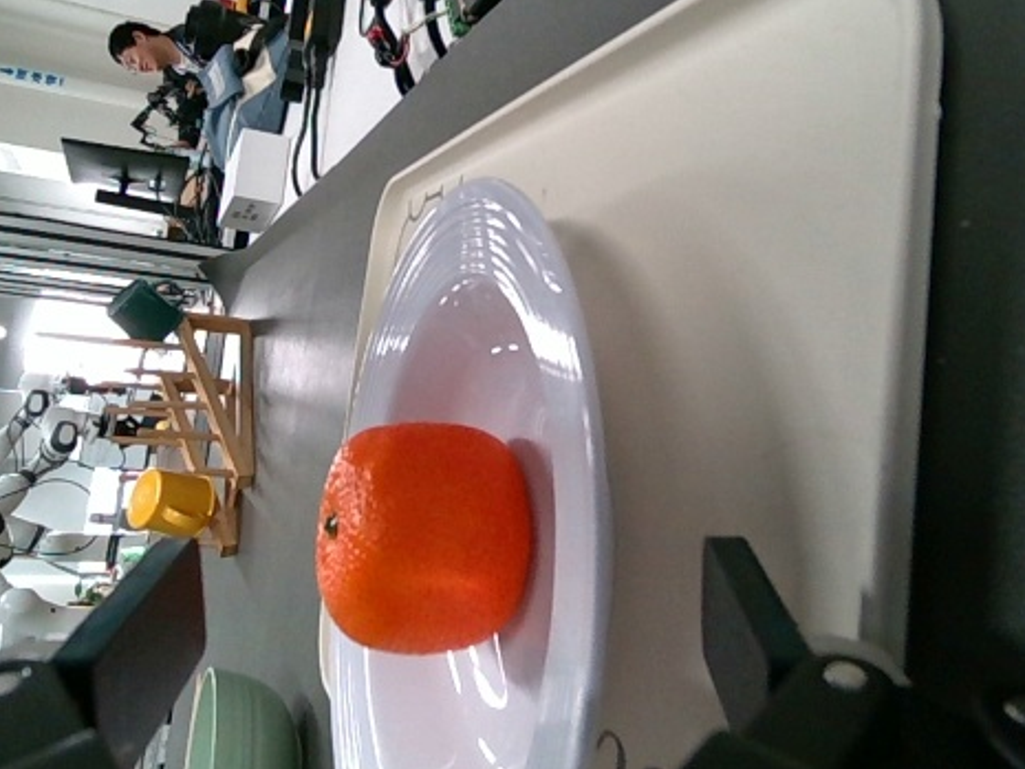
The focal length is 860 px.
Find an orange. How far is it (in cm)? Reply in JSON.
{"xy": [424, 516], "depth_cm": 24.0}
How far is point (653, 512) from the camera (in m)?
0.210
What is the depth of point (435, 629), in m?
0.245
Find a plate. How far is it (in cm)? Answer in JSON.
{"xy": [477, 340], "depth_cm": 29.5}
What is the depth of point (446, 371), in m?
0.312
